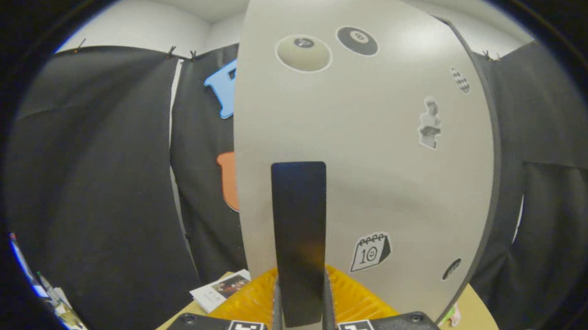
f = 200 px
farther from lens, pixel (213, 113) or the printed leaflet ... pixel (213, 113)
